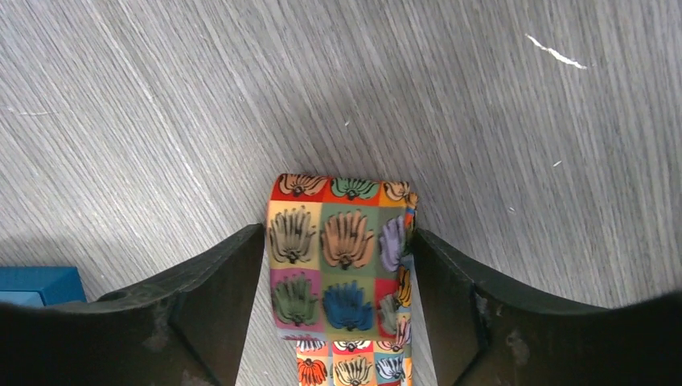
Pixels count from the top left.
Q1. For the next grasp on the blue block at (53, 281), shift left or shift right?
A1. From what I can see, left.

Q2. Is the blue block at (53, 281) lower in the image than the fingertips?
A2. Yes.

